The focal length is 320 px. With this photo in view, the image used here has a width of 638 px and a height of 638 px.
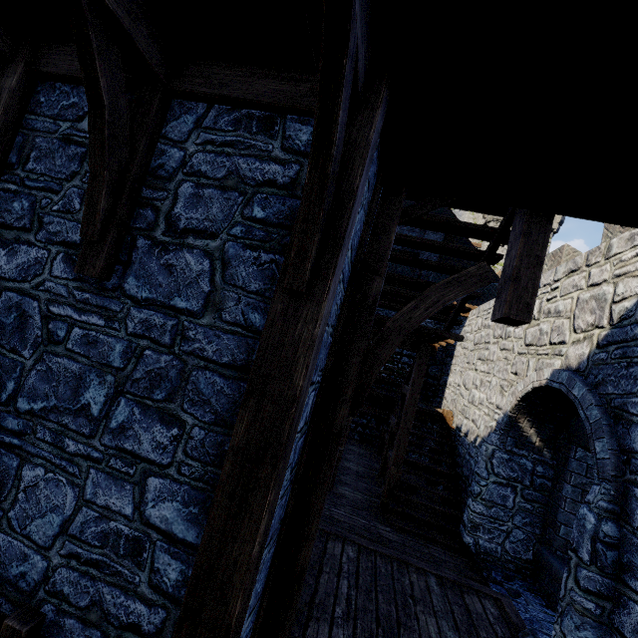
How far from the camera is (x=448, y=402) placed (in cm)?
1134

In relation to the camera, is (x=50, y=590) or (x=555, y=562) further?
(x=555, y=562)

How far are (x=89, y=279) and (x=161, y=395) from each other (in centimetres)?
106

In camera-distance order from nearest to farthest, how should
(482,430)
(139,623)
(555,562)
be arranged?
1. (139,623)
2. (555,562)
3. (482,430)

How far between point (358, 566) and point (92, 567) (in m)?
4.25

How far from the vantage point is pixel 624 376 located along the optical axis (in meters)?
3.88

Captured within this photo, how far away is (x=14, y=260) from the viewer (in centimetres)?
251

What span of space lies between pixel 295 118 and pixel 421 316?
2059mm

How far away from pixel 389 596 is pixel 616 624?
255cm

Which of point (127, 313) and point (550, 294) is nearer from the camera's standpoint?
point (127, 313)

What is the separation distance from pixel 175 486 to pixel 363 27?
289 cm

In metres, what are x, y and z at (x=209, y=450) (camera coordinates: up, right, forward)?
(-0.85, -0.71, 2.06)

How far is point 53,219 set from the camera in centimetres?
250

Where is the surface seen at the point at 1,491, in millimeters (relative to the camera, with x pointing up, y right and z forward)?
(-1224, -2247, 2258)

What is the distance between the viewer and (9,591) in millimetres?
2150

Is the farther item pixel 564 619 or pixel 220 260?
pixel 564 619

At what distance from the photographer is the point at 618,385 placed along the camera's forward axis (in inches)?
155

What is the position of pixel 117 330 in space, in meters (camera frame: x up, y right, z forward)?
(-0.08, -1.44, 2.28)

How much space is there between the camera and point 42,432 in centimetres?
227

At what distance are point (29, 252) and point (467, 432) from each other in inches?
375

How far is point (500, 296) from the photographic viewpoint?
3209 millimetres

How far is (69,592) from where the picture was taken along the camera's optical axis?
2.08 meters

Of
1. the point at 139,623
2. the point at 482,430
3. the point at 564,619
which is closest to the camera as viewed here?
the point at 139,623
